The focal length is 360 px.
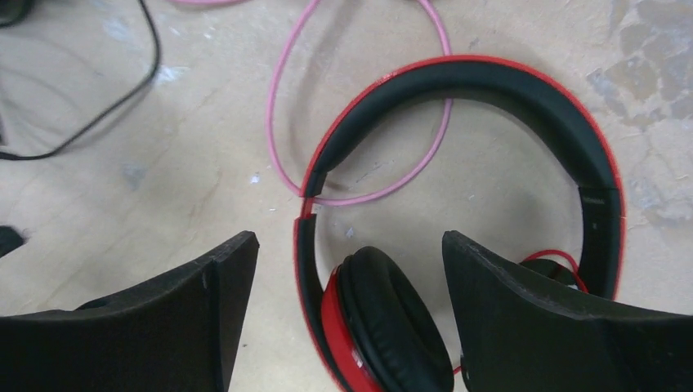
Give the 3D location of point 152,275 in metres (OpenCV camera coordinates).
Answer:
(-0.145, 0.053, 0.254)

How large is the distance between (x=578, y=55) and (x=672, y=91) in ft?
0.191

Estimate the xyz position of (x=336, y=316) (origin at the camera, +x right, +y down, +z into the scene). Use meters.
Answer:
(-0.008, 0.055, 0.171)

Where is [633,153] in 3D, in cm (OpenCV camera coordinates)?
(16.9, -2.9, 21.1)

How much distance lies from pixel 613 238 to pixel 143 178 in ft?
0.932

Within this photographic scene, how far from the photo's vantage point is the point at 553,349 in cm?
6.8

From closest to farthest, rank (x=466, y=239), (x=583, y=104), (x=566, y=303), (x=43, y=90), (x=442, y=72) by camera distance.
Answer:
1. (x=566, y=303)
2. (x=466, y=239)
3. (x=442, y=72)
4. (x=583, y=104)
5. (x=43, y=90)

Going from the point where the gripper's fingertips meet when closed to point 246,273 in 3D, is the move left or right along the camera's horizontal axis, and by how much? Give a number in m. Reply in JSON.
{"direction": "left", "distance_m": 0.039}

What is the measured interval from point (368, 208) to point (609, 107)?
15.5 cm

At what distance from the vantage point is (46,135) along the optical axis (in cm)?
23.5

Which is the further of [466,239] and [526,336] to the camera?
[466,239]

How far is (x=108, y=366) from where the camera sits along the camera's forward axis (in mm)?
60

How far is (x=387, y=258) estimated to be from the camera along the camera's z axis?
195 mm

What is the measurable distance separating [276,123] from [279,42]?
4.8cm

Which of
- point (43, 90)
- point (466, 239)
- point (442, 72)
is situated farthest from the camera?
point (43, 90)

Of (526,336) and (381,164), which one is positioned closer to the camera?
(526,336)

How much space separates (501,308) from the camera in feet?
0.303

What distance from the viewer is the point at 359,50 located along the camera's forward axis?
0.209m

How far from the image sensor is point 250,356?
0.263 m

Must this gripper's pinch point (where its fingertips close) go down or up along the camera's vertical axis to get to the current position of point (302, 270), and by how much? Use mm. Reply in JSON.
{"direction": "down", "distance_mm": 22}

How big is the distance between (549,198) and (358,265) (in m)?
0.131

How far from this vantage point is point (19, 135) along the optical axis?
0.776 ft

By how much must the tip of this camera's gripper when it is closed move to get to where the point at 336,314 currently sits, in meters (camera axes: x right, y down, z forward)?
(-0.006, 0.039, 0.021)

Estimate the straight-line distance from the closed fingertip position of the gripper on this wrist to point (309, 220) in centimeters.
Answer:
4.9

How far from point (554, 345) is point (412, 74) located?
0.460 feet

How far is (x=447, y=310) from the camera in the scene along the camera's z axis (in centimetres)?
24.3
